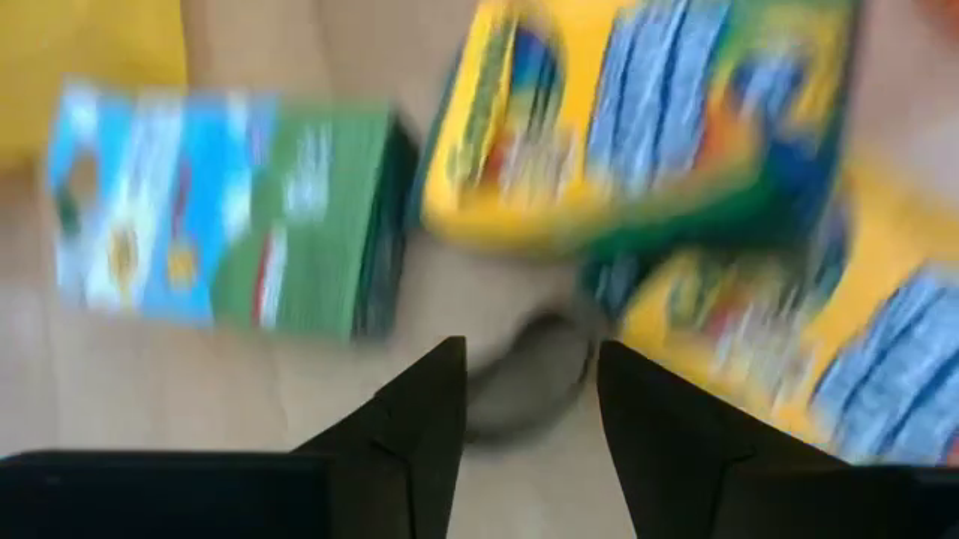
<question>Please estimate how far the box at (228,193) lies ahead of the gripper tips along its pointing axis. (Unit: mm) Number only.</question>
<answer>54</answer>
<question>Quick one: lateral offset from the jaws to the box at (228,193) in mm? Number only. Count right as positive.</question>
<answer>-91</answer>
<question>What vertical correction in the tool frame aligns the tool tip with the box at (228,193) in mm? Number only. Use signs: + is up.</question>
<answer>27</answer>
